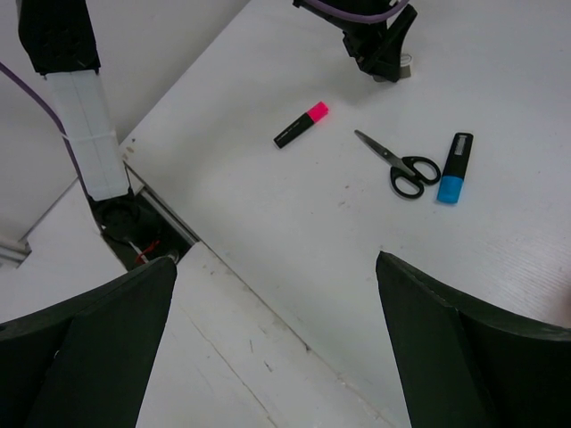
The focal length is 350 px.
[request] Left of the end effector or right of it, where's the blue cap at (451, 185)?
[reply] Right
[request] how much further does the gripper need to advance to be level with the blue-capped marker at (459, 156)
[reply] 10.9 inches
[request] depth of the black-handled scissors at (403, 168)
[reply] 19.5 inches
